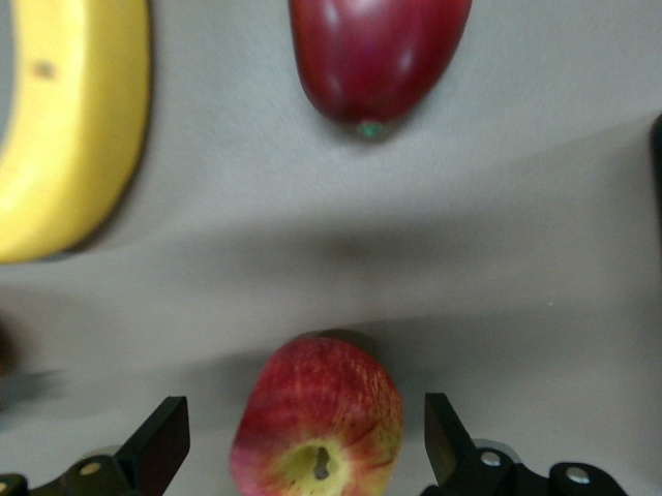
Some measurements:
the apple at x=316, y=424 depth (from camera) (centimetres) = 14.1
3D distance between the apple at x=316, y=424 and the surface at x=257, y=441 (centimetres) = 2.2
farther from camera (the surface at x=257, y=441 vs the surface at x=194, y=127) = surface at x=194, y=127
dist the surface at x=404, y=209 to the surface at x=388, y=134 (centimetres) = 3.4
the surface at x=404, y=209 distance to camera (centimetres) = 18.4
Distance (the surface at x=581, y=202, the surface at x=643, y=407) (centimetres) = 11.3
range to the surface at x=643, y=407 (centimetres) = 20.2
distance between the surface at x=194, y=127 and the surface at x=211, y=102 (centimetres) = 1.3
